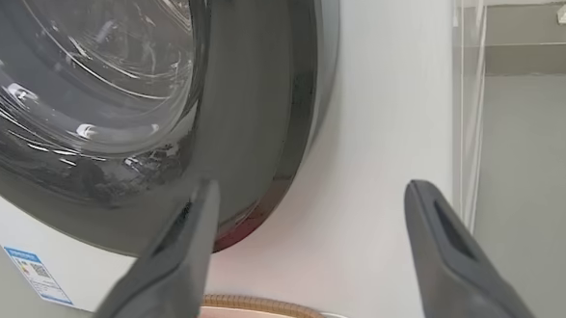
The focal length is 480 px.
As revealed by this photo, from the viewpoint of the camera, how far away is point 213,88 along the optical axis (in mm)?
317

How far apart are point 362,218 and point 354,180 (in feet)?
0.13

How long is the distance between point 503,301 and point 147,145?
1.283ft

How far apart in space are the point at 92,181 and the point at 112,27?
144 millimetres

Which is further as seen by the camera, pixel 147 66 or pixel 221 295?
pixel 221 295

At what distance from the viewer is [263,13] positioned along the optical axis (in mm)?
261

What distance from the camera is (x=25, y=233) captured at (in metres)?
0.63

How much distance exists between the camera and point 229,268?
490mm

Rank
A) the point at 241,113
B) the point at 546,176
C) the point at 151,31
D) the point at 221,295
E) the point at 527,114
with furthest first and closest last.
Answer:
the point at 527,114
the point at 546,176
the point at 221,295
the point at 151,31
the point at 241,113

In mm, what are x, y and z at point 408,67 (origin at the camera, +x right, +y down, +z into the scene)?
(78, -57, 294)

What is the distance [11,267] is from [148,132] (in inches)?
24.06

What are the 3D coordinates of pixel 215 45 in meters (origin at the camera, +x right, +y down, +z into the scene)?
(-0.043, -0.070, 0.297)

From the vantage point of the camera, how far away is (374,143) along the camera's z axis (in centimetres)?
33.5

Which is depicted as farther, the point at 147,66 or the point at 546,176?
the point at 546,176

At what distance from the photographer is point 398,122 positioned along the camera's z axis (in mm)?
319

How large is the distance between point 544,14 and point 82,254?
1.14 metres

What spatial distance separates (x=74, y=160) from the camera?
457 millimetres

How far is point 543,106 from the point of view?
953mm

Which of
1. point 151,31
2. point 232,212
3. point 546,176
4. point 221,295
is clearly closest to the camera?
point 232,212

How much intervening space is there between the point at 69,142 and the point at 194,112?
18.3 cm

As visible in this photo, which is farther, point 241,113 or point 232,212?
point 232,212

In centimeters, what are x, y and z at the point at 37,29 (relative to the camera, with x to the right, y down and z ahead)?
(-24.4, -12.8, 47.3)

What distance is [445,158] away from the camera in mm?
323
